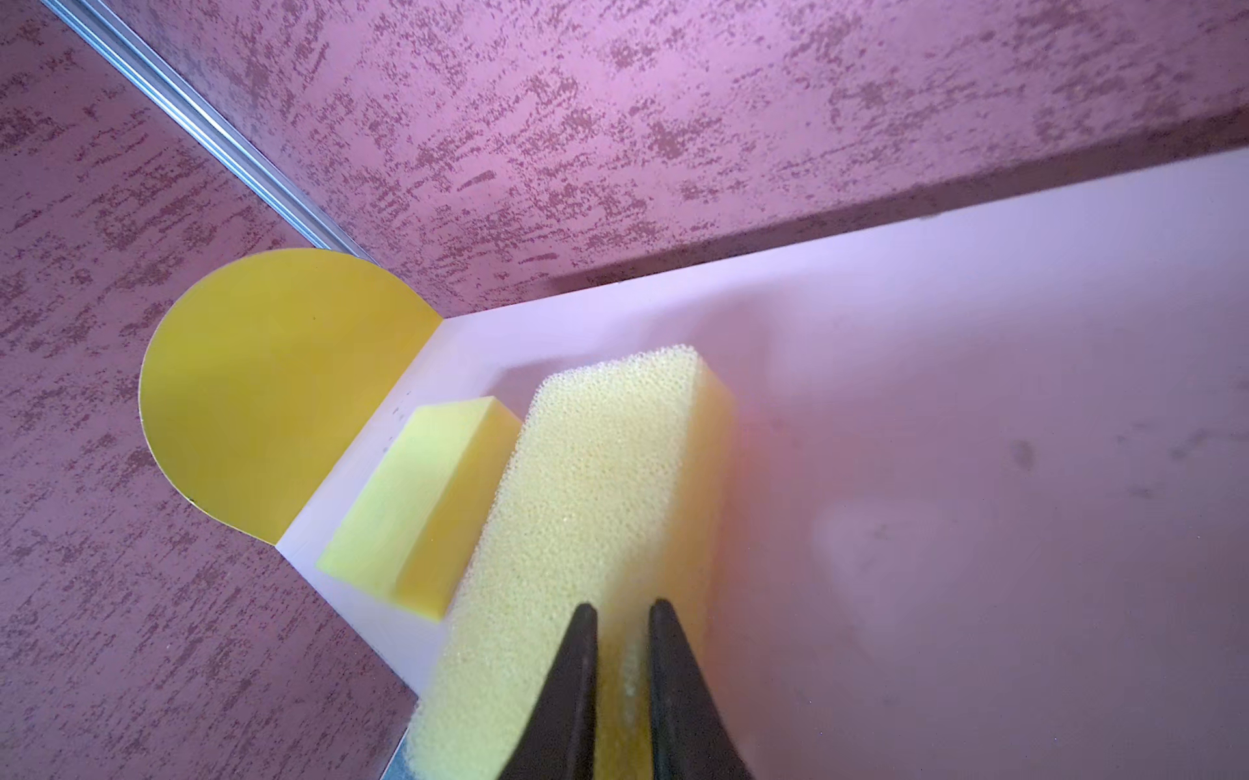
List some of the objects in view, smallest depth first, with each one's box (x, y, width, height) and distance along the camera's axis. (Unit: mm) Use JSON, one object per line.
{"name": "yellow sponge", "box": [406, 346, 326, 434], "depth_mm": 122}
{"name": "yellow sponge", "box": [317, 398, 203, 223], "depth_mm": 173}
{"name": "yellow paper semicircle", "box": [139, 249, 302, 294], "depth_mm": 297}

